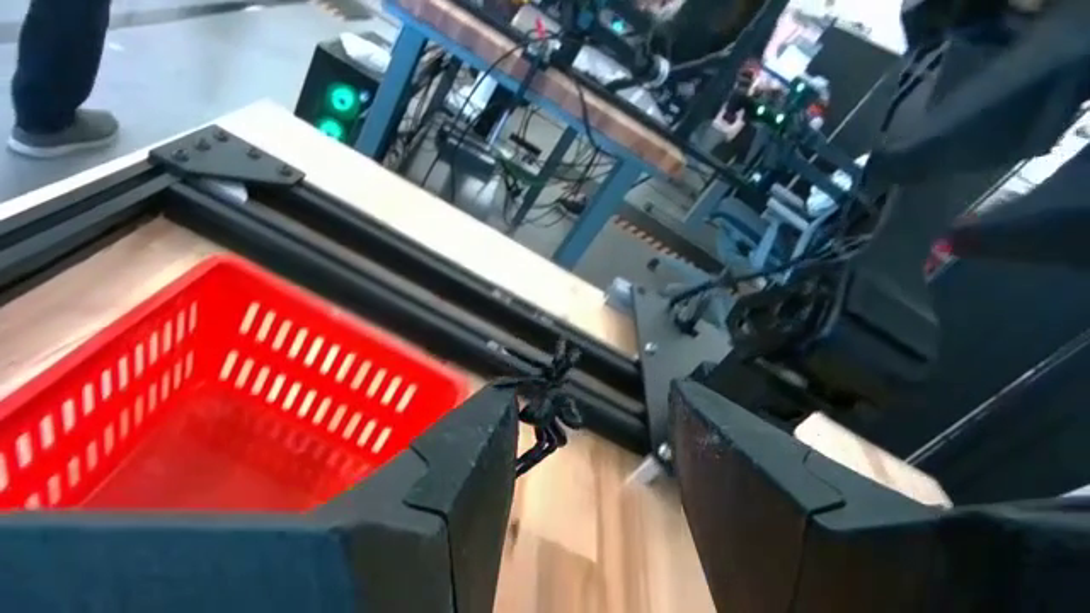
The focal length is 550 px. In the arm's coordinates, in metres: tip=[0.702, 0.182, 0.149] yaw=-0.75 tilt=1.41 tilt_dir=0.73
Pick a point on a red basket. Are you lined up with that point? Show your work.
Red basket: at (235, 401)
Going straight down, the gripper lands: below the picture
Offset right in the picture ≈ -0.088 m
Offset up in the picture ≈ 0.096 m
Picture right, in the arm's axes = (cos(yaw), sin(yaw)) = (cos(-0.75), sin(-0.75)) = (0.732, -0.682)
Picture up, in the arm's axes = (-sin(yaw), cos(yaw)) = (0.682, 0.732)
Move = offset right · picture right + offset up · picture up = -0.088 · (0.732, -0.682) + 0.096 · (0.682, 0.732) = (0.001, 0.130) m
New position = tip + move = (0.702, 0.182) + (0.001, 0.130) = (0.703, 0.312) m
Length of the move = √(0.001² + 0.130²) = 0.130 m
Lined up (within 0.02 m)? 0.130 ≥ 0.02, so no
